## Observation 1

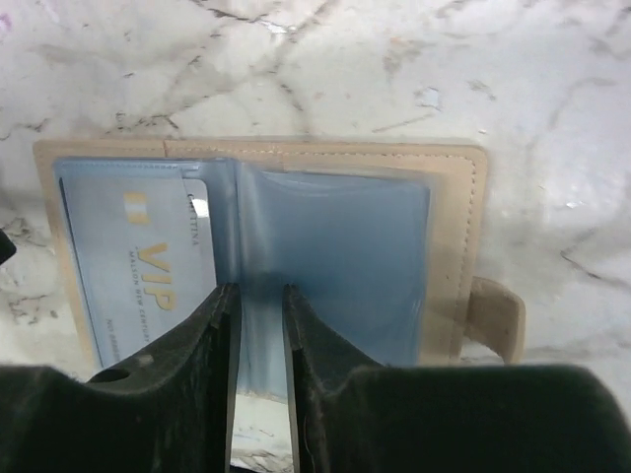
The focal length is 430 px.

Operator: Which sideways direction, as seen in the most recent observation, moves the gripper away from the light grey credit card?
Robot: right
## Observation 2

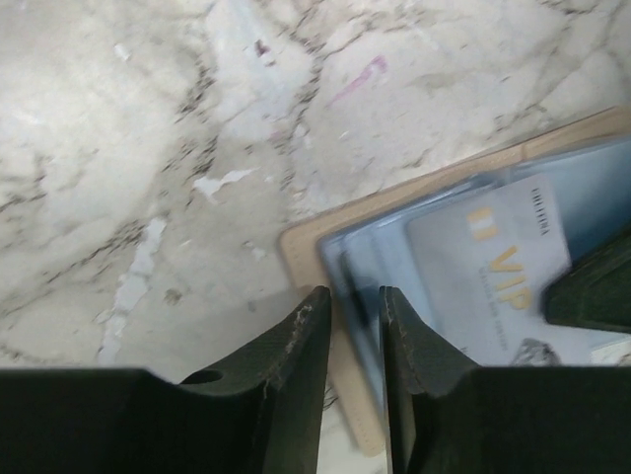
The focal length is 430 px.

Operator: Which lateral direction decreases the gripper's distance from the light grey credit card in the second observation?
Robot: right
